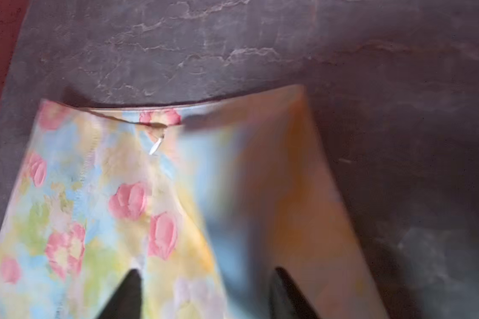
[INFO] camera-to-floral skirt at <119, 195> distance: 23.3 cm
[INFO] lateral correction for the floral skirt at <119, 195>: left
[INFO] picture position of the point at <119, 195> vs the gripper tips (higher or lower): higher
